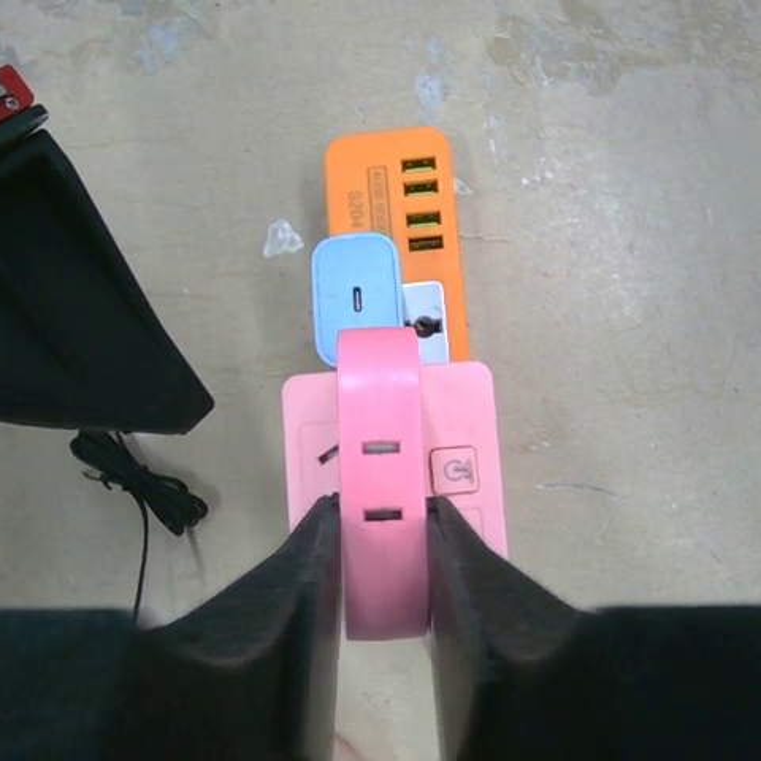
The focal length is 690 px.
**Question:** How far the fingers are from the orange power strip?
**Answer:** 15.8 cm

